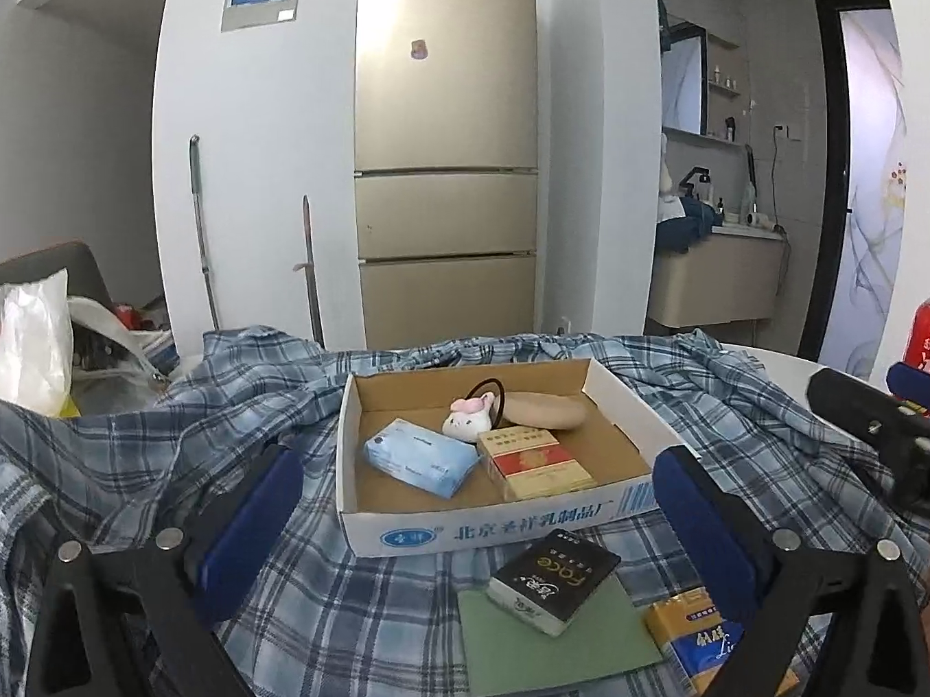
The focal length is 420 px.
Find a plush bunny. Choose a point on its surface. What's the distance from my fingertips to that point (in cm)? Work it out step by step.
Where the fingertips would meet: at (478, 436), depth ≈ 13.1 cm
Plush bunny: at (469, 415), depth ≈ 33.7 cm
Forward = object depth - fingertip depth = 33.7 - 13.1 = 20.6 cm
Right of the fingertips ≈ -0.7 cm
Down from the fingertips ≈ 3.8 cm
Total distance = √(forward² + right² + down²) = √(20.6² + (-0.7)² + 3.8²) = 21.0 cm
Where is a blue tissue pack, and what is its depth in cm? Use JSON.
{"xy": [416, 455], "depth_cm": 28.6}
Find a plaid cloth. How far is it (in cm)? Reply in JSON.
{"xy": [351, 650], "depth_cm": 16.1}
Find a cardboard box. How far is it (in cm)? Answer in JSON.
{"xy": [389, 517], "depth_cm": 20.7}
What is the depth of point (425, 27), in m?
0.946
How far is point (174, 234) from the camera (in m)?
1.389
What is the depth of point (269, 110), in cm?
133.1
